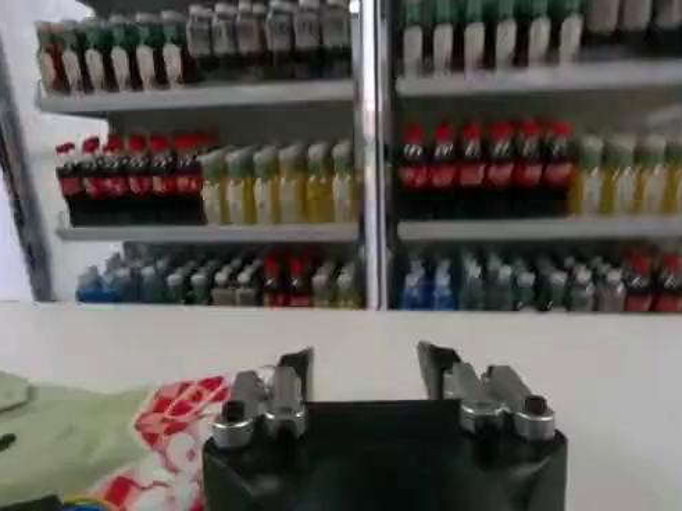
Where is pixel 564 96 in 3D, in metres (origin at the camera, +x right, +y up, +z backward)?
(0.657, 0.466, -1.327)

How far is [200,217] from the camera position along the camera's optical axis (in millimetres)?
1295

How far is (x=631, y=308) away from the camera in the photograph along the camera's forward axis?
1.14m

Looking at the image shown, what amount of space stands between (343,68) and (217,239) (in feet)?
1.83

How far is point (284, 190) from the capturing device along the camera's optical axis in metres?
1.23

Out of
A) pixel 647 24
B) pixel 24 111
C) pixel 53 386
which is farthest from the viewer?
pixel 24 111

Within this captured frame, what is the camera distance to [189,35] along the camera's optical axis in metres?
1.20

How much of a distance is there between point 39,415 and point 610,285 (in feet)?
3.95

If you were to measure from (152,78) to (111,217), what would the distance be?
400 mm

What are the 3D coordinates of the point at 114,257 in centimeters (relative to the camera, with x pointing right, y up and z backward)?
(-73.8, -0.8, -152.5)

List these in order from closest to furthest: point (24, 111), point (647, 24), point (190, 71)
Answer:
point (647, 24) < point (190, 71) < point (24, 111)

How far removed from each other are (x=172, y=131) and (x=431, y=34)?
2.905ft

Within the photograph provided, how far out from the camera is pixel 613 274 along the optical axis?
1.15m

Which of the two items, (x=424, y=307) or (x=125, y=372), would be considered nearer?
(x=125, y=372)

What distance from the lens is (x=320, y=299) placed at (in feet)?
4.20

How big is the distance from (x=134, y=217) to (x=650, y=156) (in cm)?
135.0

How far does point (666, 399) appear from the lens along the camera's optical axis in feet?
1.07

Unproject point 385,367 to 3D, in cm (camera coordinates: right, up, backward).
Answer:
(3.8, -9.6, -39.2)

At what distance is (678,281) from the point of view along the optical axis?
3.624 ft

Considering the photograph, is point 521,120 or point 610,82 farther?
point 521,120

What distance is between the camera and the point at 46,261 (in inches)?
83.79

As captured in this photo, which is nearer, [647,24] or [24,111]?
[647,24]

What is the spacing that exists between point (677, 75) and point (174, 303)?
55.13 inches
